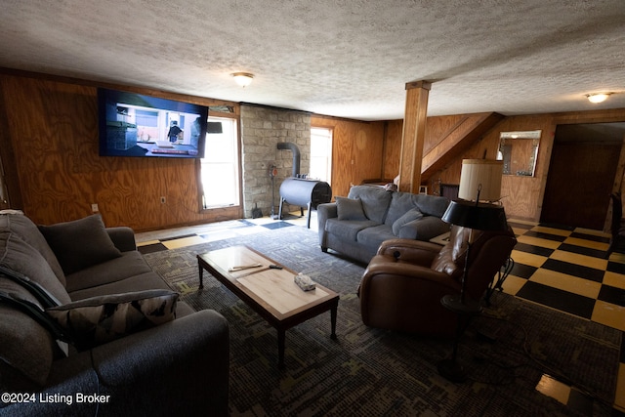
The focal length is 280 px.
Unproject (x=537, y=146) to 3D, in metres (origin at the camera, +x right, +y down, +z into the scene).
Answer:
(4.63, -1.26, 5.76)

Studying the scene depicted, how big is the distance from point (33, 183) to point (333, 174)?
557 centimetres

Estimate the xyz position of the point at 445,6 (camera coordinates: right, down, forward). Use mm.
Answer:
(823, -1248, 1729)

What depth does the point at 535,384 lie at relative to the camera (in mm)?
1649

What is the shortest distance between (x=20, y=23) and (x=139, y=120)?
1936mm

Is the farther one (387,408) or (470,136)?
(470,136)

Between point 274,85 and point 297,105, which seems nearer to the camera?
point 274,85

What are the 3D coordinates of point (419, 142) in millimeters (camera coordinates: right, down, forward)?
(1366, -848, 3578)

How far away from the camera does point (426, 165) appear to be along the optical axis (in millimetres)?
6699

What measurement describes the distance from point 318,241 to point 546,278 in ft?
8.88

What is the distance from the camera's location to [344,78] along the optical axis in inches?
138

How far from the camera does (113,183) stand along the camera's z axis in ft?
13.7

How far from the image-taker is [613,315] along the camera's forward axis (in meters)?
2.39

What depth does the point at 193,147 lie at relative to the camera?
4.66 metres

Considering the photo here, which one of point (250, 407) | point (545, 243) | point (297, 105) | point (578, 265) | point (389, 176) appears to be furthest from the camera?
point (389, 176)

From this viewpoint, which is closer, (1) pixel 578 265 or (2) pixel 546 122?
(1) pixel 578 265

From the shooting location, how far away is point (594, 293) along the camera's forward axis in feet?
9.12

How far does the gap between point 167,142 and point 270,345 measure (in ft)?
12.2

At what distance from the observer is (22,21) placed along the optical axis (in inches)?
80.8

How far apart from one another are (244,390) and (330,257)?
2148 millimetres

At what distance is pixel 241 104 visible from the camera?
518 cm

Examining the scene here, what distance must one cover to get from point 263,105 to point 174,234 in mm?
2881

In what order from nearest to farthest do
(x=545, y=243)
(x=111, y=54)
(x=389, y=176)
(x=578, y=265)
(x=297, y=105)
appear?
(x=111, y=54)
(x=578, y=265)
(x=545, y=243)
(x=297, y=105)
(x=389, y=176)
